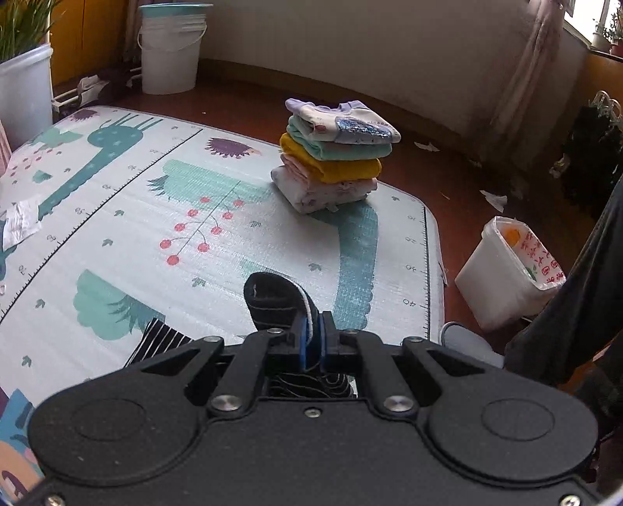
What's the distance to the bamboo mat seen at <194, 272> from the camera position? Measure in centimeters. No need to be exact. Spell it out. No bamboo mat in this image.
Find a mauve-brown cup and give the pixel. Not in the image.
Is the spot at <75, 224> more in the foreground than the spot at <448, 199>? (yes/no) Yes.
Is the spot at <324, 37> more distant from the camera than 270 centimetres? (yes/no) No.
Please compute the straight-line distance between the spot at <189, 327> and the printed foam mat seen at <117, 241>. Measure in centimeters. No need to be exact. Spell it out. Twenty-four centimetres.
